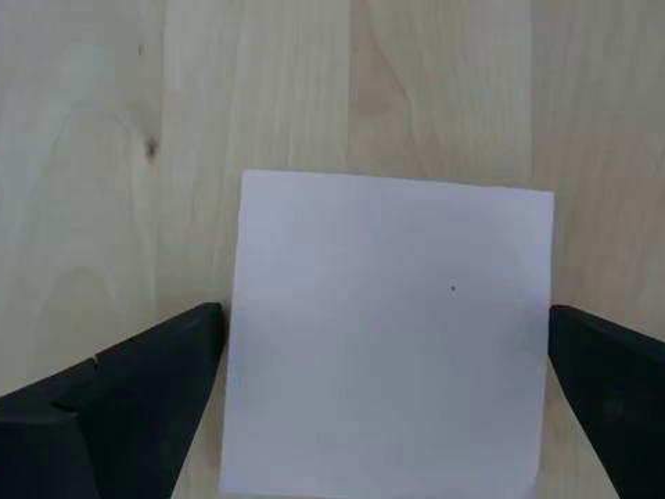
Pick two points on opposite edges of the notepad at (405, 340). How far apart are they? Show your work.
Real size ≈ 7.0 cm
Edges: (230, 330), (546, 349)
Size in the image = √((546 - 230)² + (349 - 330)²) = 317 px
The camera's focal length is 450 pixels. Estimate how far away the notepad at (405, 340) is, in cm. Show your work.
Distance = focal length × real size / size in the image = 450 × 7.0 / 317 = 9.9 cm
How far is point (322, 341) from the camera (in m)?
0.097
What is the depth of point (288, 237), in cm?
9.6
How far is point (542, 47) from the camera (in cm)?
11.4
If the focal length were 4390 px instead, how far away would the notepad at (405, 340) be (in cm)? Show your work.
Distance = focal length × real size / size in the image = 4390 × 7.0 / 317 = 96.9 cm
